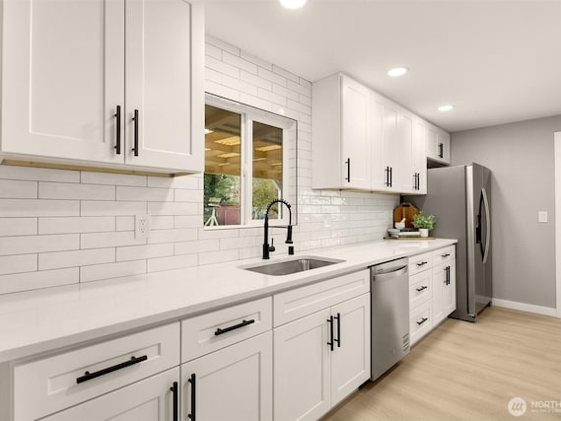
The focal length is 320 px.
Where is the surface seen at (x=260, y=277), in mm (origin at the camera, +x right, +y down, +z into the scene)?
(-101, 344, 1655)

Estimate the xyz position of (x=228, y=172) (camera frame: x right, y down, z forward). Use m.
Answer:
(-0.38, -0.28, 2.37)

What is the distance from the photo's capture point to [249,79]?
2338 millimetres

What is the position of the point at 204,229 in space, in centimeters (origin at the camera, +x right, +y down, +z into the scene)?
(-48, 12, 205)

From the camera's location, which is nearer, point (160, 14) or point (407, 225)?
point (160, 14)

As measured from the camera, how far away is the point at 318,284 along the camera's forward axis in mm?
1771

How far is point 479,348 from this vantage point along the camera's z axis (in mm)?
2877

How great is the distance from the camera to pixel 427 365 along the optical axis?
2.56 meters

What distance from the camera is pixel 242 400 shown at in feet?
4.49

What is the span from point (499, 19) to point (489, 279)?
10.8 ft

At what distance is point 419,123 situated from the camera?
3.80 metres

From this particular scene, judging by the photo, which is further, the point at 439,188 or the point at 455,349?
the point at 439,188

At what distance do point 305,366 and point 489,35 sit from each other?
7.72 feet

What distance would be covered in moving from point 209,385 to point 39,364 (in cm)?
59

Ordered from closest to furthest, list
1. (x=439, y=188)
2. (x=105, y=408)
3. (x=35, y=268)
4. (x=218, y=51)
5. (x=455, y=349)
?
(x=105, y=408), (x=35, y=268), (x=218, y=51), (x=455, y=349), (x=439, y=188)

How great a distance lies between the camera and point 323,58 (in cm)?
241

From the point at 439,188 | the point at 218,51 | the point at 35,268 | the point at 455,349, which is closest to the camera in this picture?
the point at 35,268

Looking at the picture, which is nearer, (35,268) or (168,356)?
(168,356)

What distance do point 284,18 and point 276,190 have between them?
4.05 ft

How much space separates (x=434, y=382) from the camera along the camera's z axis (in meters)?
2.31

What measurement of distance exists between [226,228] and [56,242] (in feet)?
3.14

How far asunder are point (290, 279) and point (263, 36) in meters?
1.58

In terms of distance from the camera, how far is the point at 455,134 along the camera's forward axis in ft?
15.2
